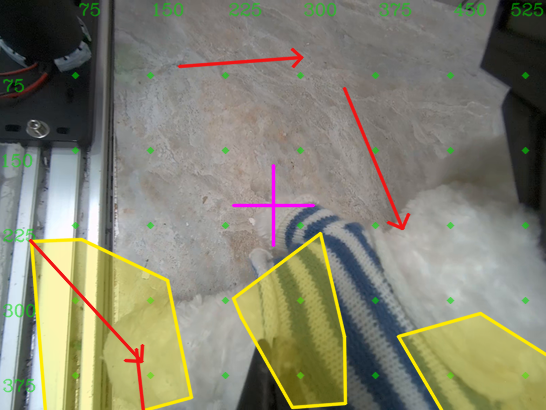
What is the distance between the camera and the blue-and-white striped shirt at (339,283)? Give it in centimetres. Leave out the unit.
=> 10.5
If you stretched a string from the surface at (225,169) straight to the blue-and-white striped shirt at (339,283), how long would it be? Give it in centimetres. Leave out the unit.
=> 18.4
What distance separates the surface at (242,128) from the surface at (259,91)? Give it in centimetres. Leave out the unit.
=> 6.0
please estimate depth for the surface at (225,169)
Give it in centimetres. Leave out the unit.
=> 25.4
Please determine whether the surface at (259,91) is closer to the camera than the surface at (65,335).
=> no
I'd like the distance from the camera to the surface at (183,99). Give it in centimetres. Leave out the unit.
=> 26.6
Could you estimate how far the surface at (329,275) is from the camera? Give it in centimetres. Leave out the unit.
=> 10.7
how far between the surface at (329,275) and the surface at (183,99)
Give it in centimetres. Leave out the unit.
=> 24.8
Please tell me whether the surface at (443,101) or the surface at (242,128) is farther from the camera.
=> surface at (443,101)
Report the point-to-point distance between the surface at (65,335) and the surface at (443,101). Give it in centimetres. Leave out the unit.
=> 58.0
